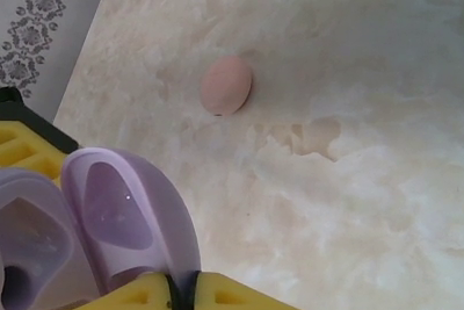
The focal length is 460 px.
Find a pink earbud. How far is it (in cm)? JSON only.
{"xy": [226, 84], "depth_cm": 35.1}
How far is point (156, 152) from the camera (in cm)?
44.0
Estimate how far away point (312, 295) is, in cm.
25.5
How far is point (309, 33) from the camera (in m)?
0.326
